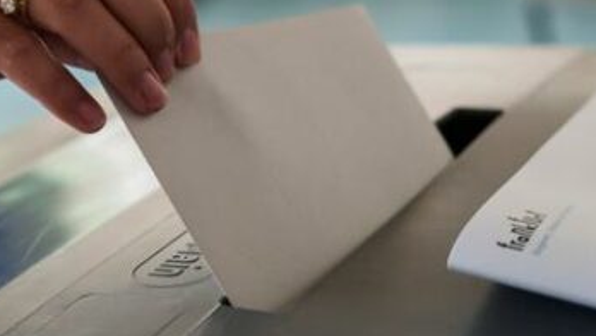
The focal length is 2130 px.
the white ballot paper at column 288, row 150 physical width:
13 cm
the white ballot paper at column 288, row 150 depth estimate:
106 cm
